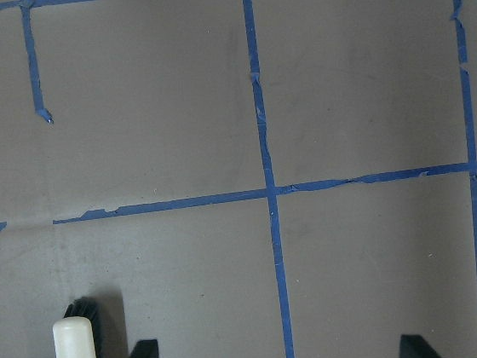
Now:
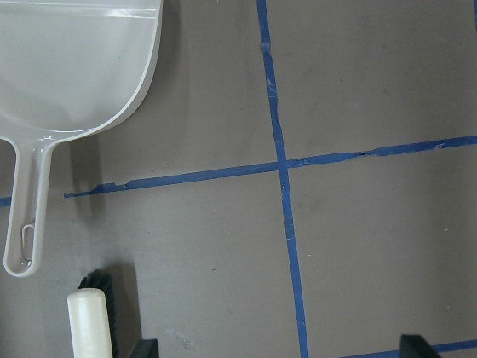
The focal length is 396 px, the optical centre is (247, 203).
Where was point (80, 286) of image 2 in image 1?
[66, 314]
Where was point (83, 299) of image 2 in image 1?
[69, 328]
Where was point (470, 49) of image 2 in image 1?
[453, 80]
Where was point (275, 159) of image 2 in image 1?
[264, 186]
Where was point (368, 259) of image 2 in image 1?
[355, 284]
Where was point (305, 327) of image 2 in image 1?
[293, 352]
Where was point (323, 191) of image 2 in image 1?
[311, 217]
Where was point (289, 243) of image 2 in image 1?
[277, 269]
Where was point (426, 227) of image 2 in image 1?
[411, 252]
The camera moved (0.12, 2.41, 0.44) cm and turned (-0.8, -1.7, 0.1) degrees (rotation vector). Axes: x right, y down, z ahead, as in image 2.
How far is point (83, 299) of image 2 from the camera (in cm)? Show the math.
In image 1: (69, 328)
Lens distortion: small
Without the rotation = (69, 328) rotated by (0.8, 1.7, -0.1) degrees = (84, 321)
Parallax in y = 321 − 299 = 22 px
Pixels from centre = 321 − 203 = 118 px
Depth = (focal length × move down − pixels from centre × move ahead) ÷ parallax = (396 × 2.41 − 118 × 0.44) ÷ 22 = (954.36 − 51.92) ÷ 22 = 902.44 ÷ 22 = 41.0 cm
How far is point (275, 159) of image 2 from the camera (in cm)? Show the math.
In image 1: (264, 186)
Lens distortion: small
Without the rotation = (264, 186) rotated by (0.8, 1.7, -0.1) degrees = (276, 180)
Parallax in y = 180 − 159 = 21 px
Pixels from centre = 180 − 203 = -23 px
Depth = (focal length × move down − pixels from centre × move ahead) ÷ parallax = (396 × 2.41 − (-23) × 0.44) ÷ 21 = (954.36 − (-10.12)) ÷ 21 = 964.48 ÷ 21 = 45.9 cm
